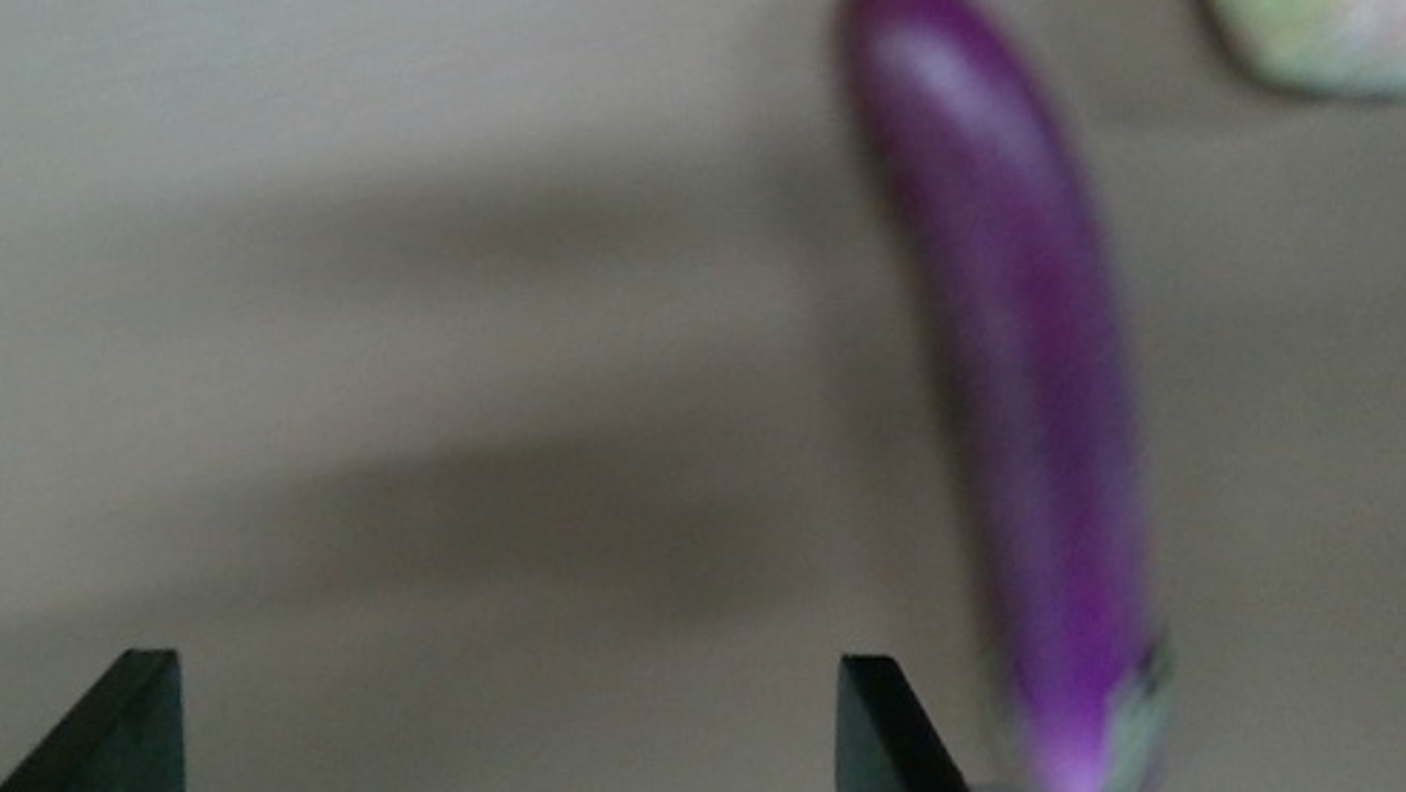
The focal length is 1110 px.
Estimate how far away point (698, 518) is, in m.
0.289
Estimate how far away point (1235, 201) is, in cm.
28.8
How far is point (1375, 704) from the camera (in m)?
0.328
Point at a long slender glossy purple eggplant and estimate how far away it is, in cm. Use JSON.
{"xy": [958, 130], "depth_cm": 24.3}
